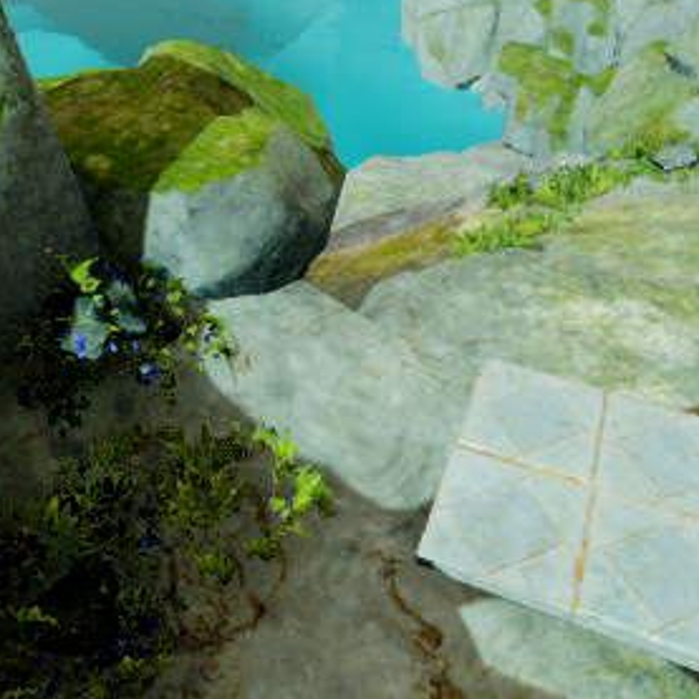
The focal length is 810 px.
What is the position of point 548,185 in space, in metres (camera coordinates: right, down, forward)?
(3.04, -2.58, 12.33)

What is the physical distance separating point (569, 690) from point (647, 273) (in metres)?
5.13

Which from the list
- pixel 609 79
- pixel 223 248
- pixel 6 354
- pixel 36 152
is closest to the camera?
pixel 36 152

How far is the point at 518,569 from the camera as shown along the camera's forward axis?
657cm

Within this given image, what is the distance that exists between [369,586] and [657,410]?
318 cm

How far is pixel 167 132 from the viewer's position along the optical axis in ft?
25.5

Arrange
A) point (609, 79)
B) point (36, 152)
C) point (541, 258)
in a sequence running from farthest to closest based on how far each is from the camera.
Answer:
1. point (609, 79)
2. point (541, 258)
3. point (36, 152)

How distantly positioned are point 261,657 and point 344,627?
0.64m

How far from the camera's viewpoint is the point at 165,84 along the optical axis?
8.27 m

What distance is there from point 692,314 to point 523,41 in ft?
69.8

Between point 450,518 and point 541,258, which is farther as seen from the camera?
point 541,258

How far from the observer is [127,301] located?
695cm

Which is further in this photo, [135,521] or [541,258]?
[541,258]

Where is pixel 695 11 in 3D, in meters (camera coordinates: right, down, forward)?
(7.14, -7.04, 16.21)

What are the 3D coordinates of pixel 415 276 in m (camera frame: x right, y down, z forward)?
(0.72, -0.88, 9.13)

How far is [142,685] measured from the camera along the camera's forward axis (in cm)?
584

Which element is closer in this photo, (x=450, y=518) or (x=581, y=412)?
(x=450, y=518)

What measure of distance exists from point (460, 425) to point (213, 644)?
9.54 ft

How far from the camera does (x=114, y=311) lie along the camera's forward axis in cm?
675

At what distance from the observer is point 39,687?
18.4 ft

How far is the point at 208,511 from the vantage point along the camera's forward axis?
6.39 m

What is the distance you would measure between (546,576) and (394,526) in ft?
3.93

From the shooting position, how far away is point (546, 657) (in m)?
6.23
